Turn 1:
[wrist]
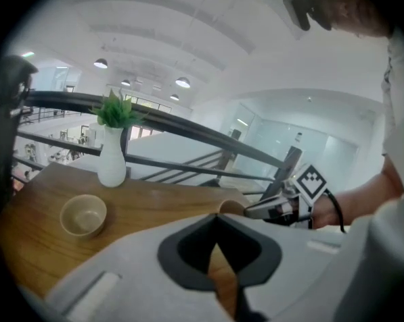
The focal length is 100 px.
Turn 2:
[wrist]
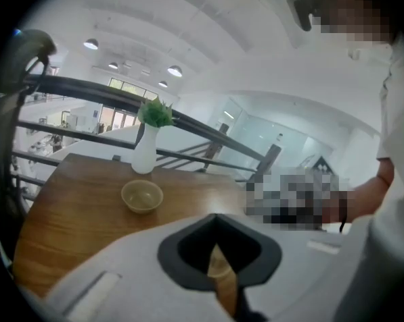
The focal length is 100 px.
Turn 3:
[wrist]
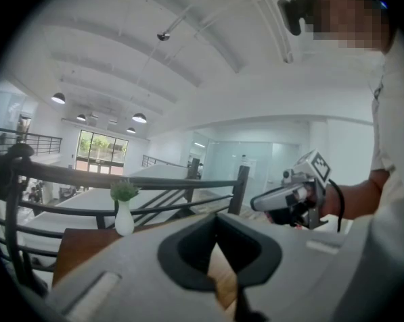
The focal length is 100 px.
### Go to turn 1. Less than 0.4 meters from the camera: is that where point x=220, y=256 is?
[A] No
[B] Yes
[B] Yes

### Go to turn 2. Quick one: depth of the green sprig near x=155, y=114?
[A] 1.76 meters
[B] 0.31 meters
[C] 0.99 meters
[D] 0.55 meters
[B] 0.31 meters

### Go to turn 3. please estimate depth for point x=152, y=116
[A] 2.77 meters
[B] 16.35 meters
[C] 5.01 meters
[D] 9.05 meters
[C] 5.01 meters

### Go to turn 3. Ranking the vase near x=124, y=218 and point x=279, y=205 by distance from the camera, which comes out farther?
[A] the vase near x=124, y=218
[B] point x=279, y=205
[A] the vase near x=124, y=218

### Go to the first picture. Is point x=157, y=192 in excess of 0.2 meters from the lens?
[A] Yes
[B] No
[A] Yes

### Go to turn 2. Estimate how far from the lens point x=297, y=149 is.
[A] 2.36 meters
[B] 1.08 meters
[A] 2.36 meters

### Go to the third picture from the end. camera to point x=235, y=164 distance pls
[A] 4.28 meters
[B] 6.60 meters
[A] 4.28 meters

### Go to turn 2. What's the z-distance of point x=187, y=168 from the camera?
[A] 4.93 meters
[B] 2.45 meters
[B] 2.45 meters

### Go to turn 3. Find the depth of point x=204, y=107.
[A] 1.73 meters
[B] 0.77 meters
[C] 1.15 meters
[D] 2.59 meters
[D] 2.59 meters

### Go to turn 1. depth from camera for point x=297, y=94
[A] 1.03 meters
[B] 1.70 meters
[A] 1.03 meters

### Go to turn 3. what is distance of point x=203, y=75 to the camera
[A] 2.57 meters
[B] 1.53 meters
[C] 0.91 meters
[A] 2.57 meters

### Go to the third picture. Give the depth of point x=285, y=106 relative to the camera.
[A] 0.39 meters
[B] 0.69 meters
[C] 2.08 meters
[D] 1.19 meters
[D] 1.19 meters

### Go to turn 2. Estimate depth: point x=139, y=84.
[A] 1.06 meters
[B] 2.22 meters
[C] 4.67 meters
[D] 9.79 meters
[C] 4.67 meters

